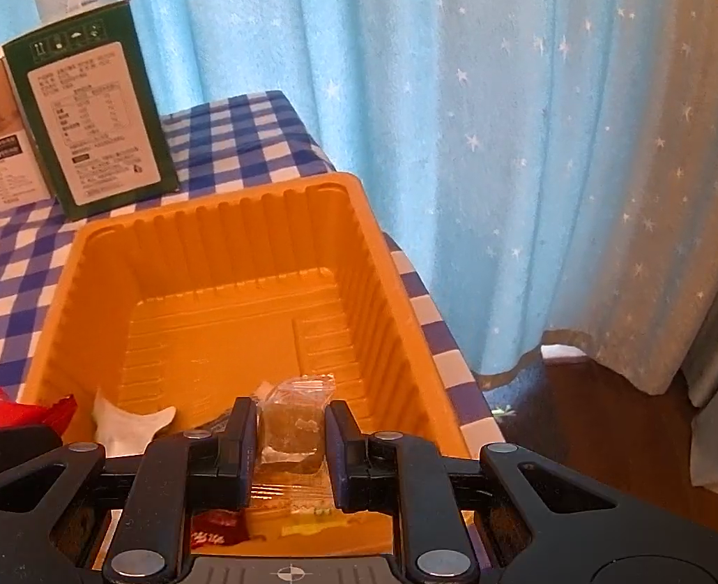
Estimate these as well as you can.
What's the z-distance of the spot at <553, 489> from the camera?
The estimated depth of the spot at <553, 489> from the camera is 3.1 inches.
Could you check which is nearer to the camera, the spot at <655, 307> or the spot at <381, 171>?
Weighing the spot at <655, 307> against the spot at <381, 171> for camera distance, the nearer is the spot at <381, 171>.
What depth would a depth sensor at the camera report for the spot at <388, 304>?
Relative to the camera, the spot at <388, 304> sits at a depth of 10.8 inches.
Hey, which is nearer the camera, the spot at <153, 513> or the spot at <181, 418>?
Between the spot at <153, 513> and the spot at <181, 418>, the lens is nearest to the spot at <153, 513>.
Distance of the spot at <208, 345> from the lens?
The camera depth at the spot at <208, 345> is 13.6 inches.
